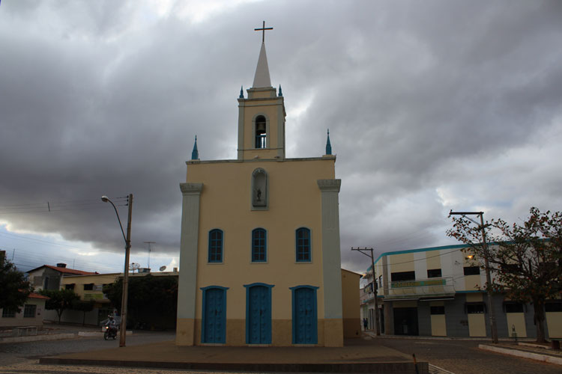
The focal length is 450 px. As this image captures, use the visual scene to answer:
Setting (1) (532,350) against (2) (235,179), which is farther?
(2) (235,179)

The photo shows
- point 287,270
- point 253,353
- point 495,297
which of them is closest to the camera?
point 253,353

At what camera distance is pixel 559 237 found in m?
19.6

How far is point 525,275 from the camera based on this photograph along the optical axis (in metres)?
20.3

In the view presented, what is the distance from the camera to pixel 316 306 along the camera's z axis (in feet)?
63.3

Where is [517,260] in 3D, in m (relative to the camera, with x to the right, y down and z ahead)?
(10.97, 3.42, 20.84)

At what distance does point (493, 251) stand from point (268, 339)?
13.3 m

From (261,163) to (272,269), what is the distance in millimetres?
5041

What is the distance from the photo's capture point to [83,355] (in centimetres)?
1496

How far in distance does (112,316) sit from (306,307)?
50.0 feet

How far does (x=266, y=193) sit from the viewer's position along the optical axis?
813 inches

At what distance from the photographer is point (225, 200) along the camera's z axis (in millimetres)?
20984

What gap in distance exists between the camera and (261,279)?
64.9 ft

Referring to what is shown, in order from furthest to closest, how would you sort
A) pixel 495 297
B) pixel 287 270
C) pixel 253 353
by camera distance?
pixel 495 297 > pixel 287 270 > pixel 253 353

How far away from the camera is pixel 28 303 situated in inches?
1481

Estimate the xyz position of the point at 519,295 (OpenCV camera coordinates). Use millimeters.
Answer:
(10726, 4866, 20188)

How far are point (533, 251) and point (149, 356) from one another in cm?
1721

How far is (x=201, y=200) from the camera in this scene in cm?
2108

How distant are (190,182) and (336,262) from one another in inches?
308

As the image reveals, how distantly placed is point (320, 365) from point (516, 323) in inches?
1002

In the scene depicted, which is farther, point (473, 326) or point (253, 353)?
point (473, 326)

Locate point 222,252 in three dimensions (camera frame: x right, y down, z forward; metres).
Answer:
(-2.62, 2.96, 20.30)

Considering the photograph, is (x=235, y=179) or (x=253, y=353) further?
(x=235, y=179)
